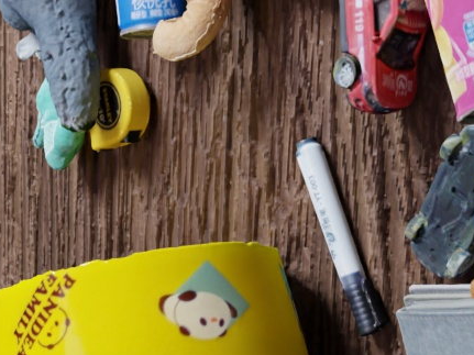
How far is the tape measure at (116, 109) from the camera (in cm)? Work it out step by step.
Edges: (127, 68), (109, 150)
Physical span ≈ 6.2 cm
Apparent span = √((127 − 109)² + (150 − 68)²) = 84 px
Focal length ≈ 1010 px
Distance = focal length × physical span ÷ apparent span = 1010 × 6.2 ÷ 84 = 74.5 cm
